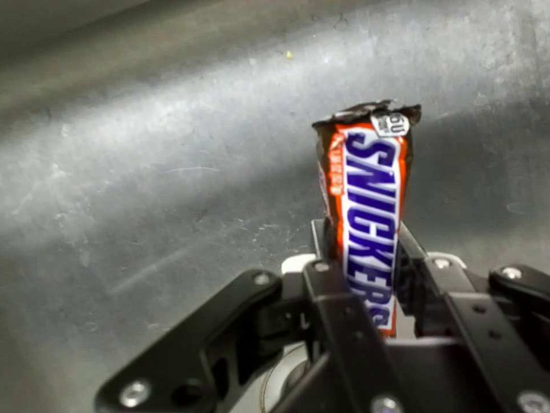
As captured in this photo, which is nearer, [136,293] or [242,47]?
[242,47]

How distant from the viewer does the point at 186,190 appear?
254mm

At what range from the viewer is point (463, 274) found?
0.393 feet

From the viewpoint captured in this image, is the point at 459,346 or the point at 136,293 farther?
the point at 136,293

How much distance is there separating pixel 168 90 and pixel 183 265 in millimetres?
108

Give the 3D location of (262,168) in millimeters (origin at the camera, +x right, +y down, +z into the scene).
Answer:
(-7, -22, 245)

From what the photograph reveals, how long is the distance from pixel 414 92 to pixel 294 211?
0.094 metres

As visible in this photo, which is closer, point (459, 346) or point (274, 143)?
point (459, 346)

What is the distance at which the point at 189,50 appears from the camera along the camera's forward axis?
0.227 metres

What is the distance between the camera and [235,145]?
24.2 cm

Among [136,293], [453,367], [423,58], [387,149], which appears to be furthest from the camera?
[136,293]

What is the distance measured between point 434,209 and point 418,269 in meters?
0.122

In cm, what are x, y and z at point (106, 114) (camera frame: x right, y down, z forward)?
(-9.8, -5.3, 24.3)

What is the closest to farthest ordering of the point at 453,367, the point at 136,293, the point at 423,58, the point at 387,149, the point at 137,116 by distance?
the point at 453,367
the point at 387,149
the point at 423,58
the point at 137,116
the point at 136,293

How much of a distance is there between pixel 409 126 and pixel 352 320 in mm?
69

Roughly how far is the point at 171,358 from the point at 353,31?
0.616 feet

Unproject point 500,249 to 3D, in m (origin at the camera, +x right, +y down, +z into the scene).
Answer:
(0.132, 0.025, 0.243)

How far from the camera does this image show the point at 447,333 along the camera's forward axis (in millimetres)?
102

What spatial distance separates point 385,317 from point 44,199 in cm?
22.0

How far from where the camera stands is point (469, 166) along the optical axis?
9.12 inches

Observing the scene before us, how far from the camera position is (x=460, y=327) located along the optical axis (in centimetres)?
9.1

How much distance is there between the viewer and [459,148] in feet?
0.752

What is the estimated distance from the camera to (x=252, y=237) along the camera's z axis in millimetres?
259
